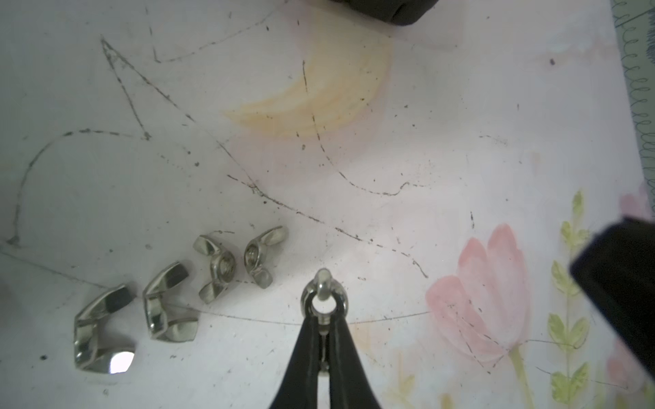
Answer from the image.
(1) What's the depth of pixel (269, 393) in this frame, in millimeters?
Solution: 135 millimeters
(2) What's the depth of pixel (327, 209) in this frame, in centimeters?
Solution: 14.6 centimeters
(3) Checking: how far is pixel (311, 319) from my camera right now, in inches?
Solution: 3.6 inches
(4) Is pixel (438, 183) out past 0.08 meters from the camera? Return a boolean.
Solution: true
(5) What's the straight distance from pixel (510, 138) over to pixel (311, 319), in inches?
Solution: 8.4 inches
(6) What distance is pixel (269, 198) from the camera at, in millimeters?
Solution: 136 millimeters
